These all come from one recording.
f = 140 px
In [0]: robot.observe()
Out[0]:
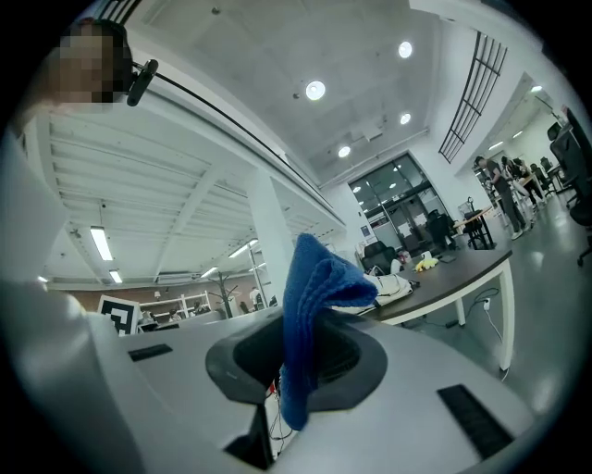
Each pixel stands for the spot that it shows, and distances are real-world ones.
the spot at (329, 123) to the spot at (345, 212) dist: 392 cm
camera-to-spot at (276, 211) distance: 145 cm
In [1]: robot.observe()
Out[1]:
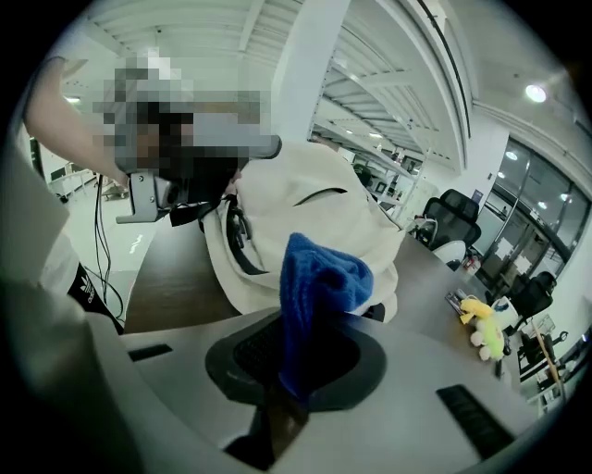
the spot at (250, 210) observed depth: 20 cm
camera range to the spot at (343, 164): 29 cm
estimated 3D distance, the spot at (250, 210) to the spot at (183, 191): 10 cm
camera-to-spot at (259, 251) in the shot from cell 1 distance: 16 cm
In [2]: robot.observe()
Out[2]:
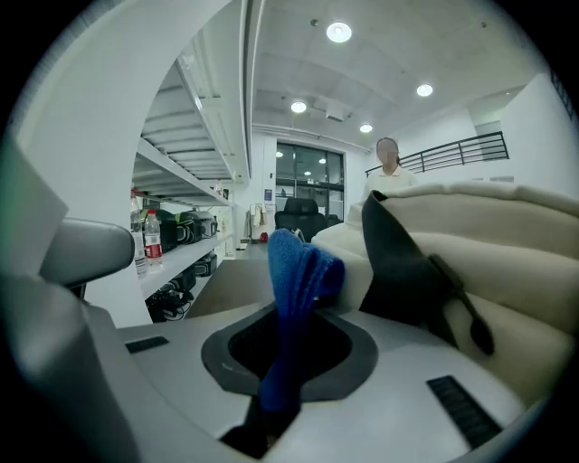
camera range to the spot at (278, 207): 580 cm
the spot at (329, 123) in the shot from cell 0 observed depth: 448 cm
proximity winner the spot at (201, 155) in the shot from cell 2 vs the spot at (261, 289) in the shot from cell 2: The spot at (261, 289) in the shot from cell 2
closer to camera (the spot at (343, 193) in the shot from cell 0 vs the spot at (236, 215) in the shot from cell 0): The spot at (236, 215) in the shot from cell 0
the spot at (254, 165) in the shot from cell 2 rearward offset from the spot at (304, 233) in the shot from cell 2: 381 cm
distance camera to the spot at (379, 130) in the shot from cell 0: 408 cm
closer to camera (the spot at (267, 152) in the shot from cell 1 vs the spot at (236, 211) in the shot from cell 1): The spot at (267, 152) in the shot from cell 1
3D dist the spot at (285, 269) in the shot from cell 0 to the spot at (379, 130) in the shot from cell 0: 613 cm
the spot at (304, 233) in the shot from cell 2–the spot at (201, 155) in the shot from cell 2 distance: 129 cm
